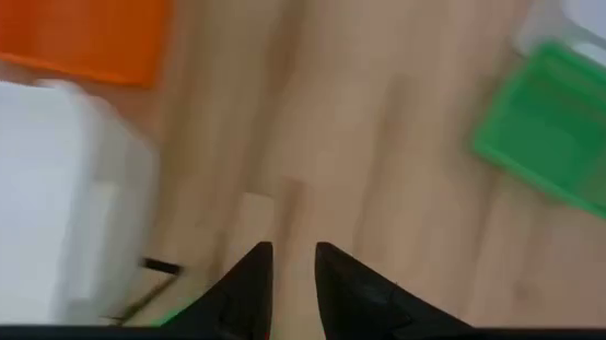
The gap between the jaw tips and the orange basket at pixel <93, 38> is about 0.400 meters.
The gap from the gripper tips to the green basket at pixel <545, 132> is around 0.411 meters.
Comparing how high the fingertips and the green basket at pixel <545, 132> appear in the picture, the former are lower.
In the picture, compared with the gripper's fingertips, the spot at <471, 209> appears higher.
